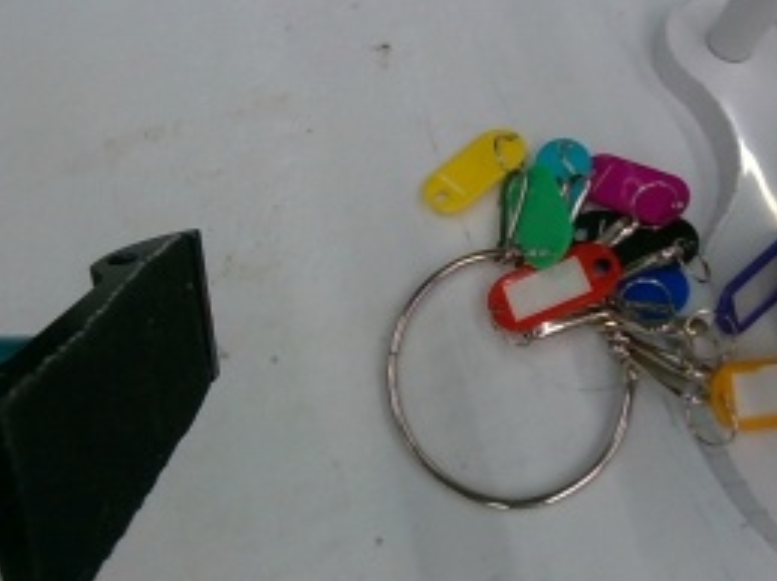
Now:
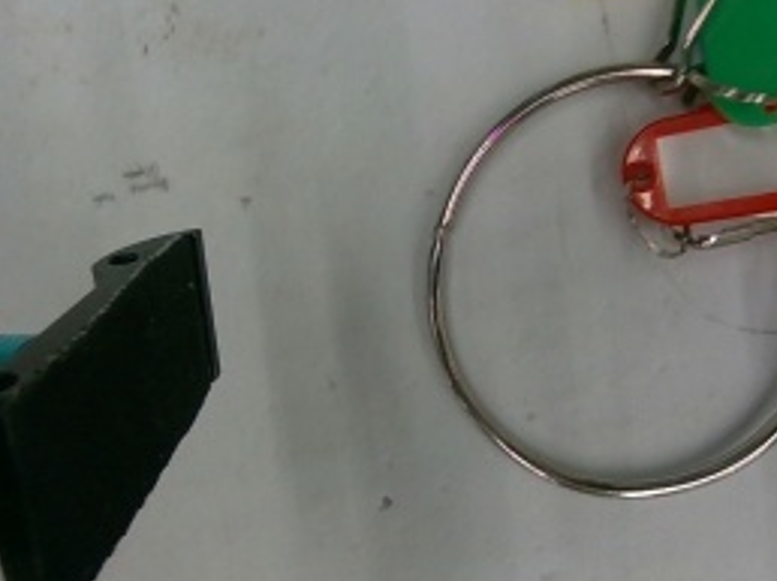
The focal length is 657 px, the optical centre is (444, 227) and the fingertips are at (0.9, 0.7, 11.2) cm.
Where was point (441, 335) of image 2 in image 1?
[399, 419]
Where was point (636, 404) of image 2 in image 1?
[526, 448]
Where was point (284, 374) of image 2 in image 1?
[304, 462]
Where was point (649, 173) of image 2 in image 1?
[503, 304]
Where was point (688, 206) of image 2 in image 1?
[526, 317]
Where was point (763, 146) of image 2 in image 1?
[558, 278]
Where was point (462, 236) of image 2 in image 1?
[404, 359]
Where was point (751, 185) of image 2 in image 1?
[556, 299]
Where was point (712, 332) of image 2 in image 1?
[562, 395]
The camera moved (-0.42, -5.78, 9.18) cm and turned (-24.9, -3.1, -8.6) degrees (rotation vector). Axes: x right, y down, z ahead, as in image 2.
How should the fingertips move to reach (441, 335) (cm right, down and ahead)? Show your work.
In image 1: (399, 419)
Lens distortion: small
Corrected for the turn = (399, 419) rotated by (24.9, 3.1, 8.6) degrees = (430, 122)
Shift in y = 122 - 335 = -213 px
Pixels from centre = 122 - 227 = -105 px
Depth = (focal length · move down - pixels from centre · move ahead) / shift = (657 · (-5.78) - (-105) · 9.18) / (-213) = (-3797.46 - (-963.9)) / (-213) = -2833.56 / (-213) = 13.3 cm
Right of the camera = (x - centre x) · depth / focal length = (441 - 444) · 13.3 / 657 = -0.1 cm
Down from the camera = (y - centre y) · depth / focal length = (335 - 227) · 13.3 / 657 = 2.2 cm
Offset = (right, down, depth) - fingertips = (-0.1, 2.2, 13.3) - (0.9, 0.7, 11.2) = (-1.0, 1.5, 2.1) cm
Is that point where the fingertips would close? no
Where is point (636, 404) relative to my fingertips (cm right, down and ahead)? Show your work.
In image 1: (526, 448)
Lens distortion: small
Corrected for the turn = (526, 448) rotated by (24.9, 3.1, 8.6) degrees = (546, 168)
Shift in y = 168 - 404 = -236 px
Pixels from centre = 168 - 227 = -59 px
Depth = (focal length · move down - pixels from centre · move ahead) / shift = (657 · (-5.78) - (-59) · 9.18) / (-236) = (-3797.46 - (-541.62)) / (-236) = -3255.84 / (-236) = 13.8 cm
Right of the camera = (x - centre x) · depth / focal length = (636 - 444) · 13.8 / 657 = 4.0 cm
Down from the camera = (y - centre y) · depth / focal length = (404 - 227) · 13.8 / 657 = 3.7 cm
Offset = (right, down, depth) - fingertips = (4.0, 3.7, 13.8) - (0.9, 0.7, 11.2) = (3.1, 3.0, 2.6) cm
Is that point where the fingertips would close? no
